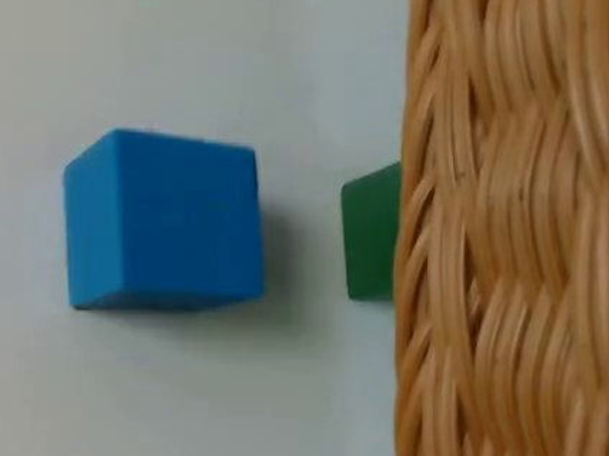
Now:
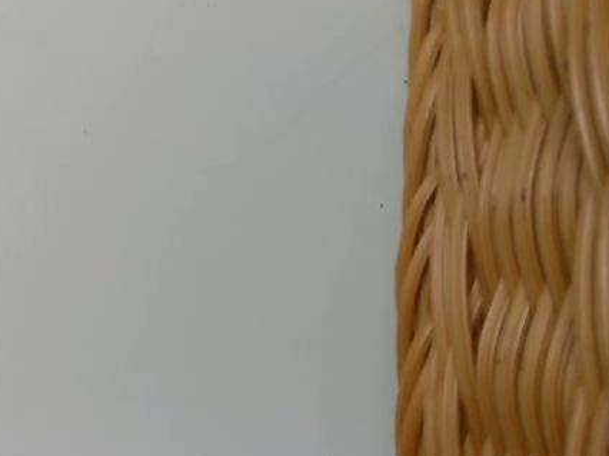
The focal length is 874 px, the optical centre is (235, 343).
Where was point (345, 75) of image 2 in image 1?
out of view
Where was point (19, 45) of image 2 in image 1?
out of view
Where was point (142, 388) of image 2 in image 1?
out of view
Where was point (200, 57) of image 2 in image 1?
out of view
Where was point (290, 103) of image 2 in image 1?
out of view
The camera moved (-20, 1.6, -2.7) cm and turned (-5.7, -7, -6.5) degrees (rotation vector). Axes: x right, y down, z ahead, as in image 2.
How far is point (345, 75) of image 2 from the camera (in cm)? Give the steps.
Match in image 1: out of view, so can't triangulate
Estimated depth ≈ 28.4 cm
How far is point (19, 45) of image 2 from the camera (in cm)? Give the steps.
Match in image 1: out of view, so can't triangulate
Estimated depth ≈ 24.7 cm
